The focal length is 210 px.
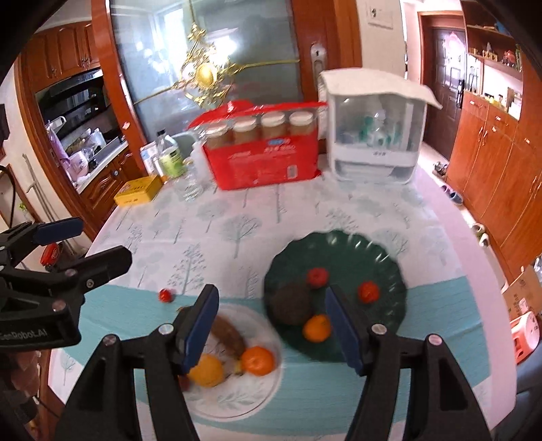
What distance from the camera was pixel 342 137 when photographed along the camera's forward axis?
1.457 feet

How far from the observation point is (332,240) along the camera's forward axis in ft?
1.255

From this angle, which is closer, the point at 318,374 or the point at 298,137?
the point at 318,374

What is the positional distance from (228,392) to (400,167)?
0.624m

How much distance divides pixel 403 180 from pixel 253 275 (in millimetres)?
483

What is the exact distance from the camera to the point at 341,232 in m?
0.384

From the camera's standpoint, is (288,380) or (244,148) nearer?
(288,380)

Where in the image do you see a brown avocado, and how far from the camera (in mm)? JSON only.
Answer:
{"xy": [292, 307], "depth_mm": 267}

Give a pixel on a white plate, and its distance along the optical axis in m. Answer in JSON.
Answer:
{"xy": [257, 390], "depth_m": 0.237}

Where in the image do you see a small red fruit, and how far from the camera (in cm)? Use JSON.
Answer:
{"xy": [166, 295], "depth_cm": 34.3}

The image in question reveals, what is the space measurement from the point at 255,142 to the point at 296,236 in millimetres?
236

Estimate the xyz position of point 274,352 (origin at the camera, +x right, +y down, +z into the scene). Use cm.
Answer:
(0.5, 18.0, 27.6)

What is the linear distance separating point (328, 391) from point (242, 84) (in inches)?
30.68

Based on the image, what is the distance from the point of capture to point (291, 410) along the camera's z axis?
0.689 feet

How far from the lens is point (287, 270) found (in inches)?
14.13

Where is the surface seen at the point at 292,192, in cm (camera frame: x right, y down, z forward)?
(5.4, -10.7, 53.2)

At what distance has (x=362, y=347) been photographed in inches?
2.55

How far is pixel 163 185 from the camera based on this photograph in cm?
67.3

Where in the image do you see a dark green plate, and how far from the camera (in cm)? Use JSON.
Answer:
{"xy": [390, 268], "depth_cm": 31.9}

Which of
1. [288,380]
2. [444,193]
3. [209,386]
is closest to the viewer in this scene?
[209,386]

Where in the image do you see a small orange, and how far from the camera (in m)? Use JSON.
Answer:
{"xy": [317, 327], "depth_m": 0.261}

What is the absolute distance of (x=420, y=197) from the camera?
0.460 metres
